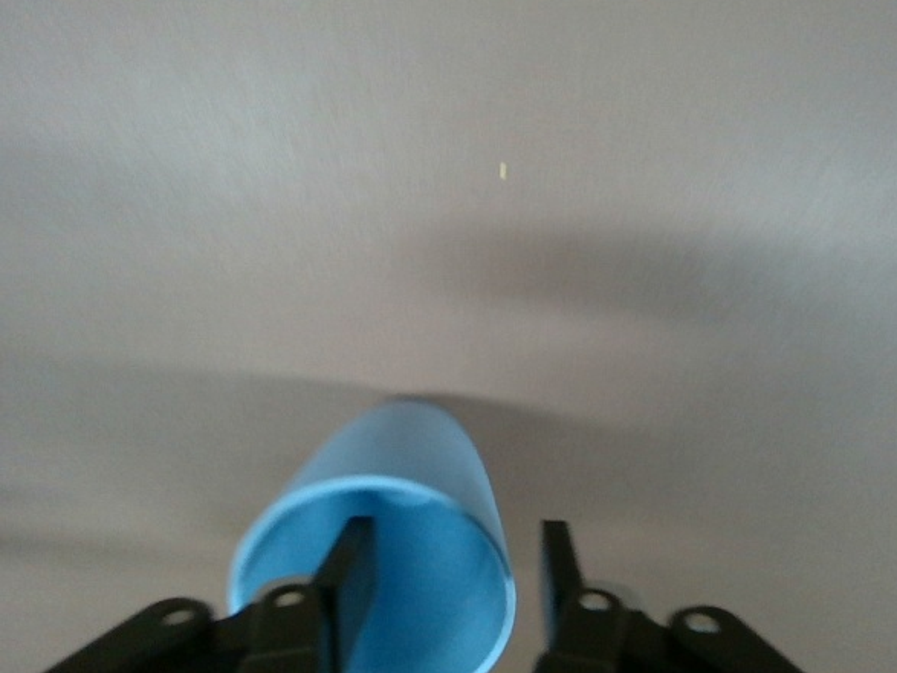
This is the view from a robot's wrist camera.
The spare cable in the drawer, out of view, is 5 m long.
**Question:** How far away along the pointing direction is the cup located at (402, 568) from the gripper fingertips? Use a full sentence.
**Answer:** Ignoring sideways offset, the cup located at (402, 568) is ahead of the fingertips along the approach axis by 61 mm.

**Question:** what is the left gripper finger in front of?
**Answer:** the blue cup's opening

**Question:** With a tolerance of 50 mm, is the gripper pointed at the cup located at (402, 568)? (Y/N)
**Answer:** Y.

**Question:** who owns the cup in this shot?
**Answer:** Can't tell who owns it from a photo.

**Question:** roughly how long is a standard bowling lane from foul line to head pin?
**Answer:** It's 60 feet, about 18.3 m.

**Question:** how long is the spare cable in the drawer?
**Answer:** The spare cable is 5 m long.

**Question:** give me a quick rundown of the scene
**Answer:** A light blue cup is on a plain greyish surface, with its open end facing the camera. Black gripper fingers come in from the bottom edge, one of them overlapping the cup's opening. There's also a tiny pale yellow speck on the surface farther up.

